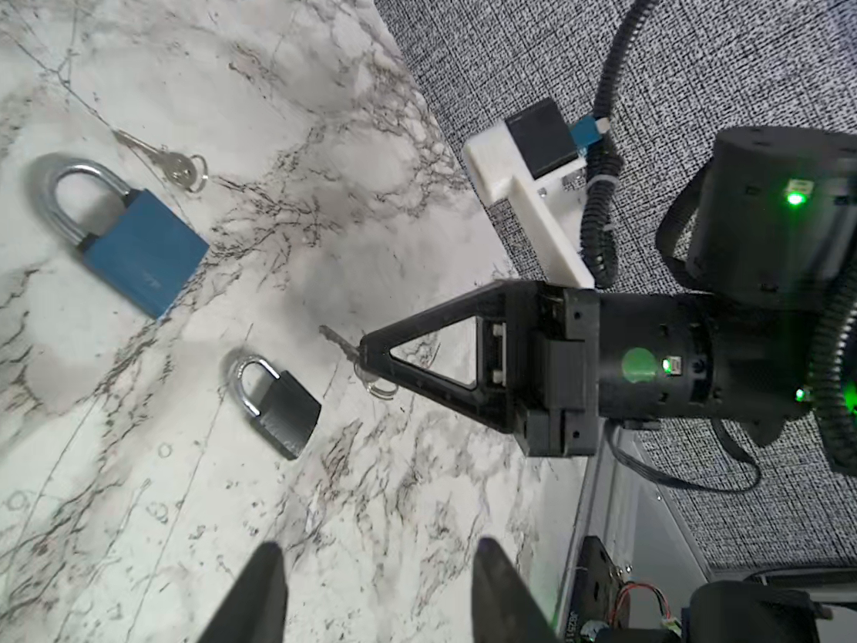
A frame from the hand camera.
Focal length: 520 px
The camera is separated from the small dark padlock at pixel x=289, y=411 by 0.261m.
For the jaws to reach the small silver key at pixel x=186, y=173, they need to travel 0.098m left, 0.008m up and 0.209m forward.
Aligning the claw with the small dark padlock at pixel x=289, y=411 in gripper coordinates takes 0.041m left and 0.087m down.
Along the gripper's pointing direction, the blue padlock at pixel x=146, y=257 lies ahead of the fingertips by 0.145m.
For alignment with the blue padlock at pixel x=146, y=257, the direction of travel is left.
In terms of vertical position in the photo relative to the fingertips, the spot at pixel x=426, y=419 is further up.
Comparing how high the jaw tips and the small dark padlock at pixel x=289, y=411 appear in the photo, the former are lower.
